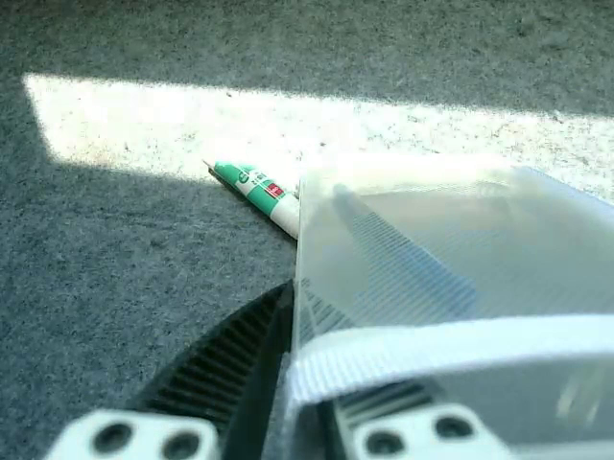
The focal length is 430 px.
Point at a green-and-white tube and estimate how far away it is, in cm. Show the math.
Position in the image: (278, 203)
Edge pixels: (250, 200), (269, 177)
Apparent size = sqrt((269 - 250)**2 + (200 - 177)**2) = 30 px
Real size ~ 1.8 cm
Distance from the camera = focal length * real size / apparent size = 430 * 1.8 / 30 = 25.8 cm
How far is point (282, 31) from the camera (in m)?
0.301
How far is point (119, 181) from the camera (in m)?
0.285
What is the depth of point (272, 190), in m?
0.261
